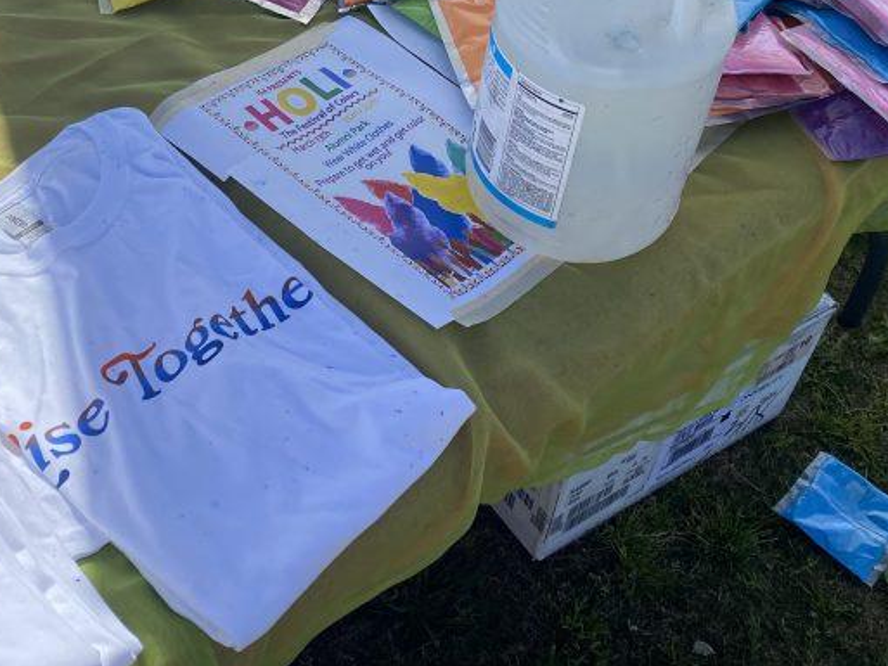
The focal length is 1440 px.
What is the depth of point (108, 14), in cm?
104.7
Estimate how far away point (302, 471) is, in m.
0.75
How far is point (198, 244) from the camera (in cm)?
83.8
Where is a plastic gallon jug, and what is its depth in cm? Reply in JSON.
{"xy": [604, 56], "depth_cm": 77.3}
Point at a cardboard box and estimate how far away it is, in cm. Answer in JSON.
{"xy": [660, 457], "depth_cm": 119.8}
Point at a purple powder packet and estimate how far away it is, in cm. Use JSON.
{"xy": [873, 132], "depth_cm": 95.7}
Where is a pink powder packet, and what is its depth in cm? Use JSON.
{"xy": [875, 94], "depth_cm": 95.5}
